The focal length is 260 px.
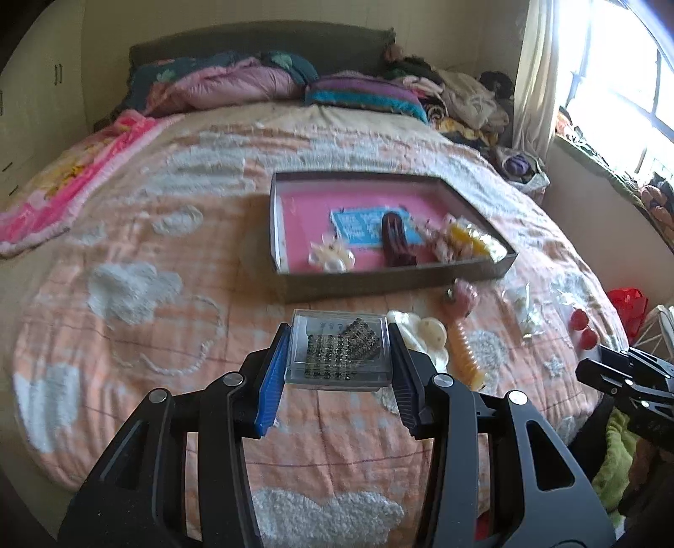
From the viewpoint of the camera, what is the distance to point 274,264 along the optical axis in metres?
0.224

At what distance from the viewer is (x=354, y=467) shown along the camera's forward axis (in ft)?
0.488

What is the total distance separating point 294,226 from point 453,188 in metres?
0.281

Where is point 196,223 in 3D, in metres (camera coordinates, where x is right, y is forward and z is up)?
(-0.191, 0.315, 0.062)

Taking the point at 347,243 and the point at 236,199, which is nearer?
the point at 347,243

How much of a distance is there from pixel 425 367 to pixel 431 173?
0.563 meters

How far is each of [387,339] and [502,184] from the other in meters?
0.714

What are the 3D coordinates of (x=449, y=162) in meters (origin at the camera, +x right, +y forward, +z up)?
(0.323, 0.645, 0.302)

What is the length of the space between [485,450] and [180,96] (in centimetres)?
147.6

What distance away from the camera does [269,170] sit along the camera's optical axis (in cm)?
44.4

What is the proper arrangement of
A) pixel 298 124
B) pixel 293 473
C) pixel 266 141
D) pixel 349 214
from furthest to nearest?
pixel 298 124 → pixel 266 141 → pixel 349 214 → pixel 293 473

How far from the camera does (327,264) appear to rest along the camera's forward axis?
0.258m

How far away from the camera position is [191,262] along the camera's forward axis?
10.40 inches

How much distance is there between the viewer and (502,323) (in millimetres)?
253

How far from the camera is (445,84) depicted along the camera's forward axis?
140.8 centimetres

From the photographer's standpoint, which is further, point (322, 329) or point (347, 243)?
point (347, 243)

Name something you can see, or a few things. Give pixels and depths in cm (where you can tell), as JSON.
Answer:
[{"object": "brown hair clip", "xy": [396, 240], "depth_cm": 31.0}, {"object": "headboard", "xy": [281, 40]}, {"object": "pink fluffy clip", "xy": [465, 295], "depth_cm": 23.8}, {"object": "pink floor", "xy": [364, 261], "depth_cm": 29.4}, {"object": "amber spiral band", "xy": [465, 354]}]

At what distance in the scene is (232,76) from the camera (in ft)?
3.072
